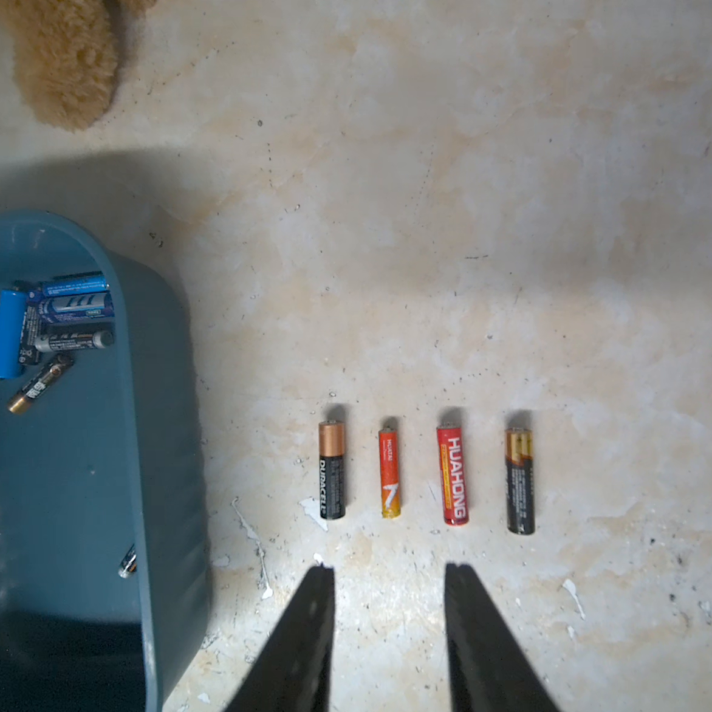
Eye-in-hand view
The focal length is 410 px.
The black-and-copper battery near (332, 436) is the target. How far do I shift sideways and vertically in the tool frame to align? Left: 1 inch / down: 2 inches.
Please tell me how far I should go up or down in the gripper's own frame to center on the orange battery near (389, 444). You'd move 2 inches down.
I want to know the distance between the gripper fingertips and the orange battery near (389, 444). 5 inches.
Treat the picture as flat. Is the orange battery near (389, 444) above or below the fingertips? The orange battery near (389, 444) appears above the fingertips in the picture.
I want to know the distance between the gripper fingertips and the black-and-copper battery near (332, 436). 5 inches.
